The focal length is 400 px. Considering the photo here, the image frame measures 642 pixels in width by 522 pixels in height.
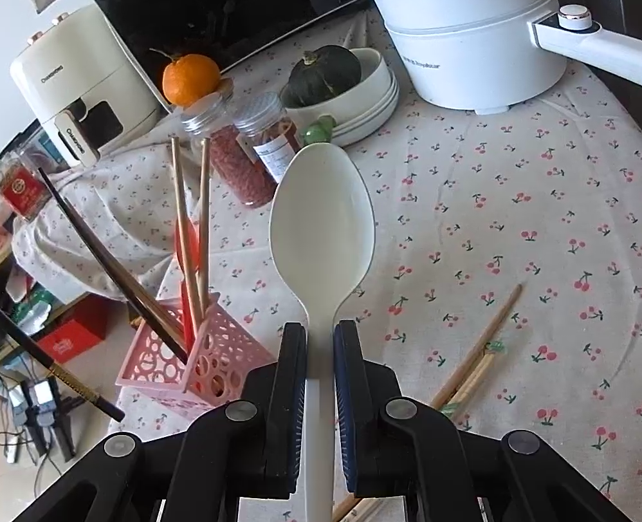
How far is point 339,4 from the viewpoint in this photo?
1.783ft

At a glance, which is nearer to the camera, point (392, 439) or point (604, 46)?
point (392, 439)

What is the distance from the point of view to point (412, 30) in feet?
1.193

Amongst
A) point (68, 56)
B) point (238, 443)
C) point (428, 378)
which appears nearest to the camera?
point (238, 443)

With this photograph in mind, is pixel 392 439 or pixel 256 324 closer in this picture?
pixel 392 439

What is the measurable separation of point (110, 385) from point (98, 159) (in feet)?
1.943

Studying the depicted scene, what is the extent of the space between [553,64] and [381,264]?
0.986 feet

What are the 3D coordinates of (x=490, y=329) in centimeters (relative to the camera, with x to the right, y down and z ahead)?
(12.0, 5.0, 26.2)

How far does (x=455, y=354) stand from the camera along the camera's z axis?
266 millimetres

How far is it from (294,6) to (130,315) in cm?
69.5

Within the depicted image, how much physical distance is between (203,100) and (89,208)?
0.404m

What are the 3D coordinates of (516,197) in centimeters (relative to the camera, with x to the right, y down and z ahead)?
(17.6, -5.5, 32.4)

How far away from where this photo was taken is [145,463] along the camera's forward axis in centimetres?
6.8

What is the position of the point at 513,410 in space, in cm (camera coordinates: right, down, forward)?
(12.2, 9.8, 21.9)

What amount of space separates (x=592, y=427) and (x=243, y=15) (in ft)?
2.158

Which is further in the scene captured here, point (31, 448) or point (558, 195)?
point (31, 448)

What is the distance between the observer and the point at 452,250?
32.5 centimetres

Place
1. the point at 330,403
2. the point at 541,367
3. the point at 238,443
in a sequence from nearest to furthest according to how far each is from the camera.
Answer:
the point at 238,443, the point at 330,403, the point at 541,367

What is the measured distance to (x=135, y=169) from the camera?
25.28 inches

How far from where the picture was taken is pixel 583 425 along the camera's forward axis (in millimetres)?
188

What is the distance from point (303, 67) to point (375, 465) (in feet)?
1.583

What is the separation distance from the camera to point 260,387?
9.4cm

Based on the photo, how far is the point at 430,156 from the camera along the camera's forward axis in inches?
16.13
